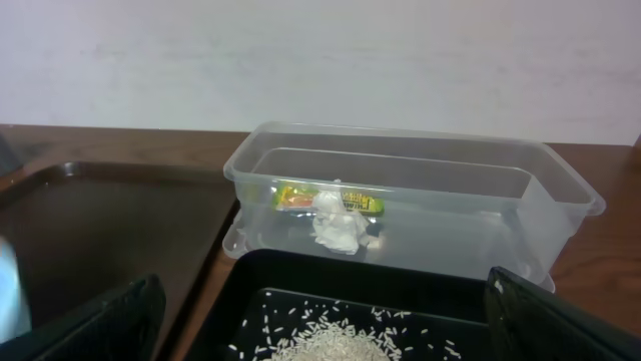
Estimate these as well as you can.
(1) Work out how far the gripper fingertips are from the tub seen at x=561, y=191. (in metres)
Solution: 0.295 m
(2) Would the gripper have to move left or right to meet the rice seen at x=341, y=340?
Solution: right
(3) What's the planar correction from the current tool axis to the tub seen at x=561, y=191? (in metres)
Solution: right: 0.218 m, down: 0.059 m
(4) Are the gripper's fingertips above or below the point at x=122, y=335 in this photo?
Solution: above
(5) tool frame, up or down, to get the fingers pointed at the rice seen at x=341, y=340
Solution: down
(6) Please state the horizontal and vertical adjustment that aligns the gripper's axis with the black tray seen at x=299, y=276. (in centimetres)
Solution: left: 1.6 cm, down: 12.5 cm
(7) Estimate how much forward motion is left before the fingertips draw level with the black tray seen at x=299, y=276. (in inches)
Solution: 6.0 in
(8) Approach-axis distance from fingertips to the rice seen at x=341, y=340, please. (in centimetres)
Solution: 10.6 cm
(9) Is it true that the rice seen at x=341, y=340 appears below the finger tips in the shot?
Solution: yes
